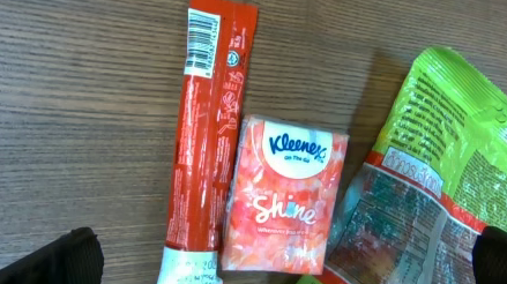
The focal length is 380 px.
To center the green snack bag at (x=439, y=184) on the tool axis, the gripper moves 3.5 inches right and 2.4 inches down.
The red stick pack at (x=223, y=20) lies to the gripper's left.
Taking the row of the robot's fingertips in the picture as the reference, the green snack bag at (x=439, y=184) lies above it.
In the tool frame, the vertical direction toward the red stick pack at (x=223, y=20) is up.
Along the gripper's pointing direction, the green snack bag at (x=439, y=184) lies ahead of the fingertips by 4.4 inches.
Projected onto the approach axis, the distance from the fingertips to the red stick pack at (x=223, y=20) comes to 4.7 inches.
